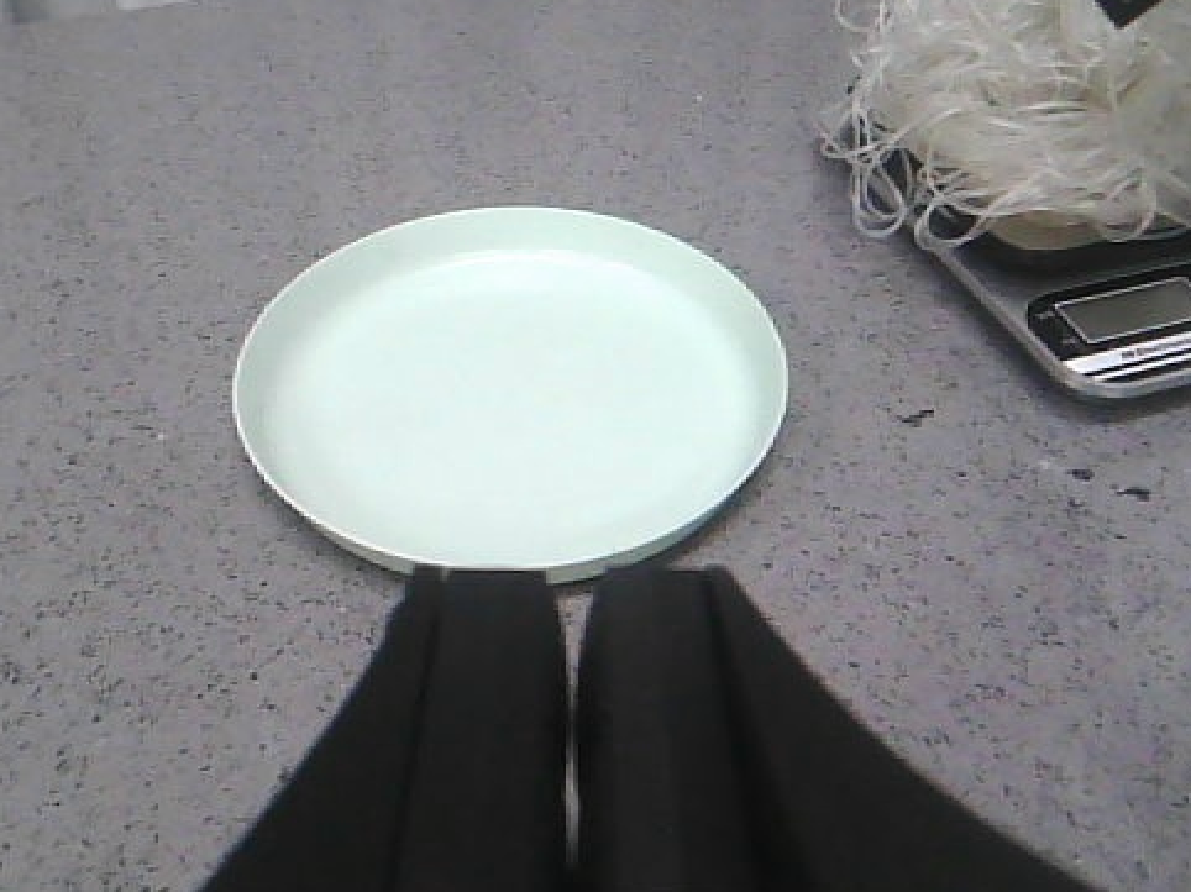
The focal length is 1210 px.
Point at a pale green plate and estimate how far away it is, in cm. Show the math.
Position in the image: (512, 386)
Edges: (233, 395), (786, 395)
Size in the image = 786 − 233 = 553 px
Real size ≈ 18.0 cm
Depth = focal length × real size ÷ size in the image = 1210 × 18.0 ÷ 553 = 39.4 cm
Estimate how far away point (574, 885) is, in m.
0.087
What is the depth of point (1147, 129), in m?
0.418
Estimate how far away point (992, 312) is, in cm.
43.0
